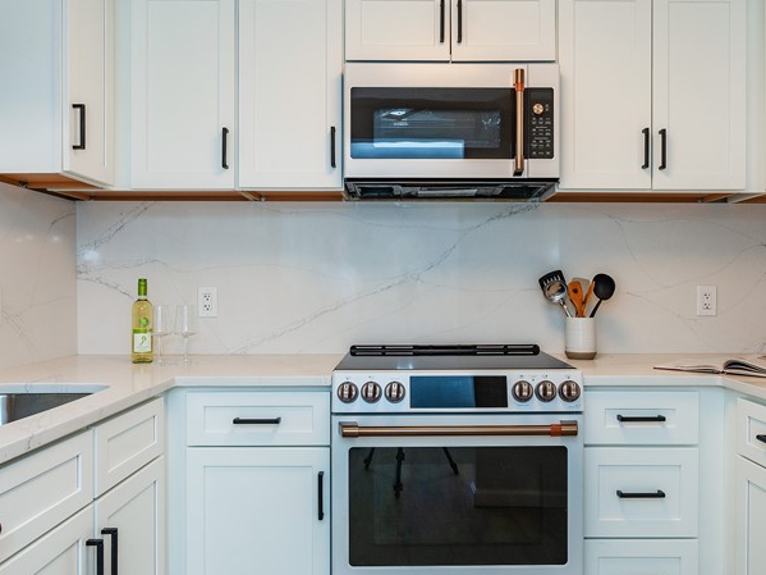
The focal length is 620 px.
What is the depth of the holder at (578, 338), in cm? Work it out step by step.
Endpoints: (580, 316), (580, 359)
Actual size: about 16.7 cm
Apparent size = 359 - 316 = 43 px
Depth = focal length * actual size / apparent size = 620 * 16.7 / 43 = 240.8 cm
